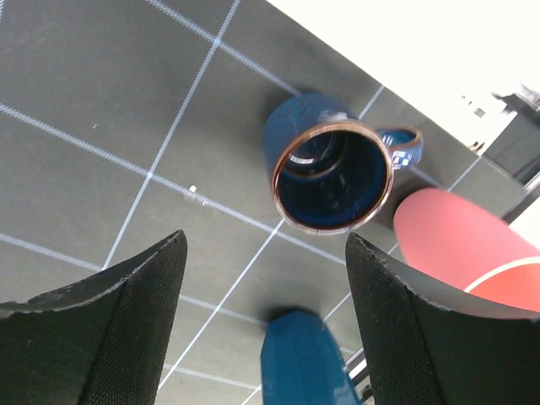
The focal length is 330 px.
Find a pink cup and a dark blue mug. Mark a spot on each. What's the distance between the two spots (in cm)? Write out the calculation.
Pink cup: pixel (450, 245), depth ≈ 20.8 cm
Dark blue mug: pixel (329, 173), depth ≈ 22.7 cm
Difference across the image ≈ 8.8 cm
Depth difference = 22.7 - 20.8 = 1.9 cm
Total distance = sqrt(difference across the image^2 + depth difference^2) = sqrt(8.8^2 + 1.9^2) = 9.0 cm
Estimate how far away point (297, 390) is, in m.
0.251
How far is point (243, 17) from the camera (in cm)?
19.7
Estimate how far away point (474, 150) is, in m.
0.263
